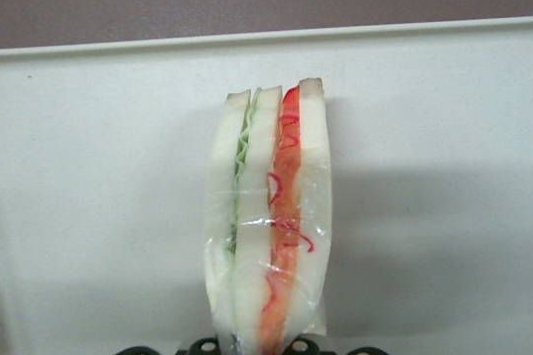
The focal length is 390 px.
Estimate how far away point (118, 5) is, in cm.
21.2
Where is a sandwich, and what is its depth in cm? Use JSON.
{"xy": [268, 259], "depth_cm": 13.0}
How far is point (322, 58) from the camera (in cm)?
21.7
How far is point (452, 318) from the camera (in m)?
0.250
